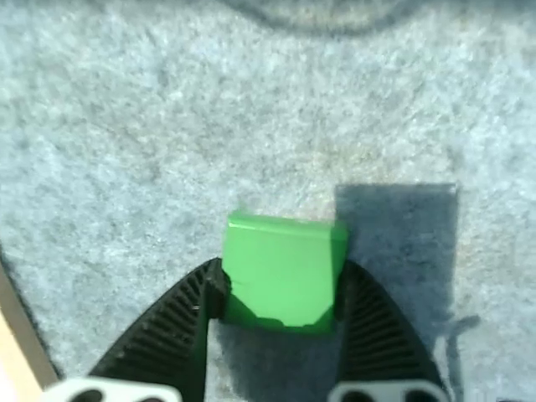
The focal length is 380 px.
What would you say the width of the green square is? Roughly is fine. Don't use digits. thirty-four millimetres
